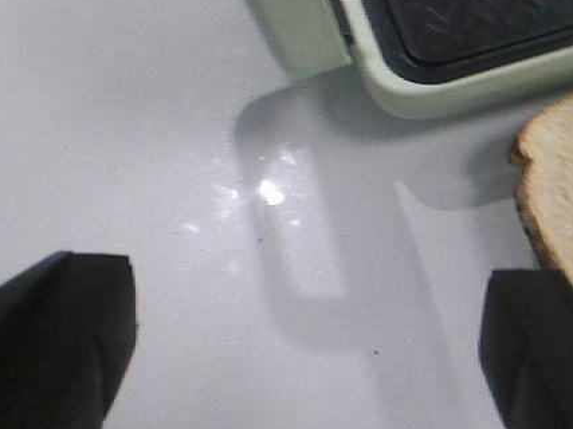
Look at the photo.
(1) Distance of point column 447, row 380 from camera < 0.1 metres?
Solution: No
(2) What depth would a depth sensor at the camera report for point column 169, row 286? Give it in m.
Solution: 0.364 metres
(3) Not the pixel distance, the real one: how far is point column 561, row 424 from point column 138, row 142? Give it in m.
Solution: 0.359 metres
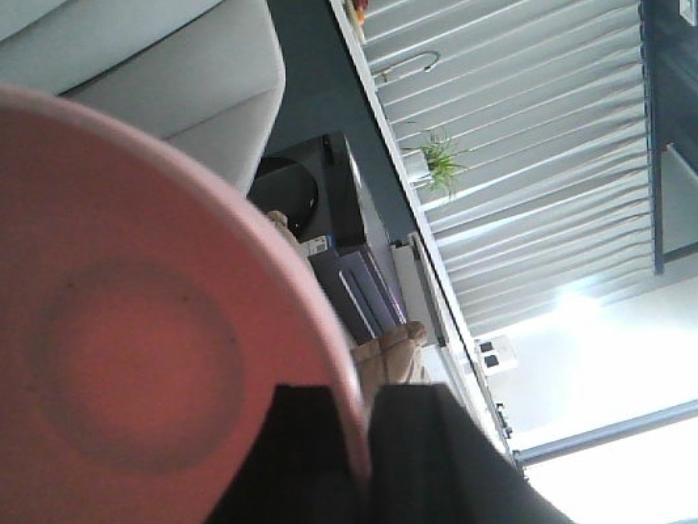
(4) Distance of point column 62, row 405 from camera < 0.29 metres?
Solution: Yes
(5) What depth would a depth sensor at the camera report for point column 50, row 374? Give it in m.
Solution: 0.170 metres
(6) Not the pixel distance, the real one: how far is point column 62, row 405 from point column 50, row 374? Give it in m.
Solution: 0.009 metres
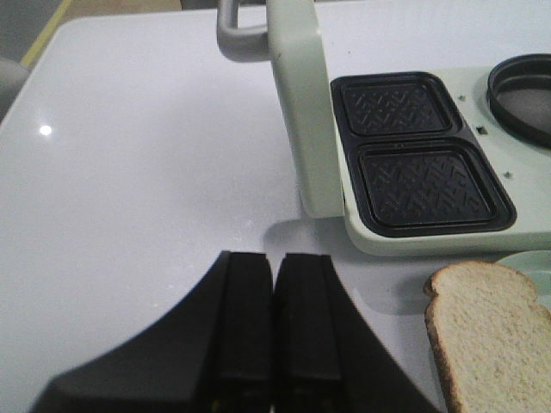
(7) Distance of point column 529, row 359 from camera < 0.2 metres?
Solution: No
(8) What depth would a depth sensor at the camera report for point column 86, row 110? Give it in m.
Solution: 0.597 metres
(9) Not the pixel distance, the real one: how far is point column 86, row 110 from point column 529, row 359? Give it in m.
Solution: 0.584 metres
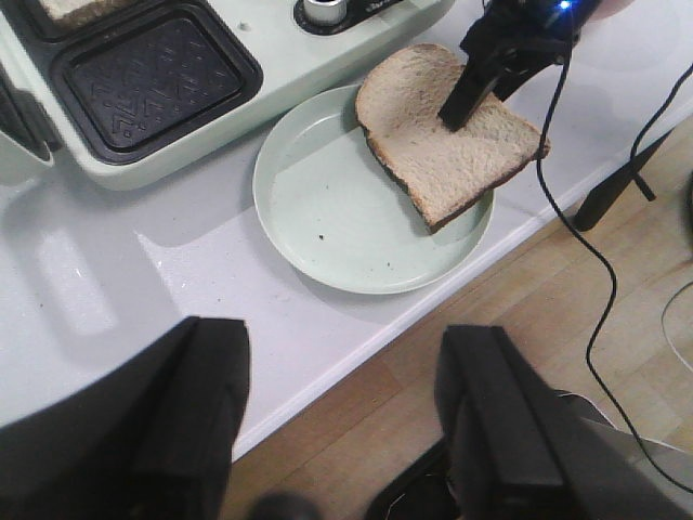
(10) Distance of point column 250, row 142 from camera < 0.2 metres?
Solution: No
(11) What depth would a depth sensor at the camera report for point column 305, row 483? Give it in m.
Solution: 1.075 metres
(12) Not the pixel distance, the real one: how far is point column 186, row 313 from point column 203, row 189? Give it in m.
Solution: 0.103 metres
